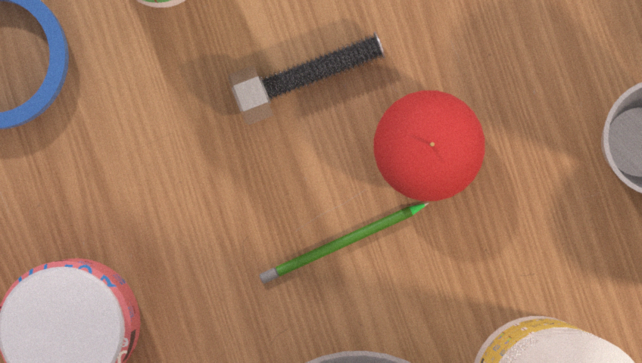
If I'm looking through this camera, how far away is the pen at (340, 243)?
1.61 m
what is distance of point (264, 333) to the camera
1.62 m
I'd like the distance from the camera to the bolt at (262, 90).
1.59 m
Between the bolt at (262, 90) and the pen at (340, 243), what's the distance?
0.12 m
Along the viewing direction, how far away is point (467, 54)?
1.62 m
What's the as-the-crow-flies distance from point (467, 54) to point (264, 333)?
0.23 m
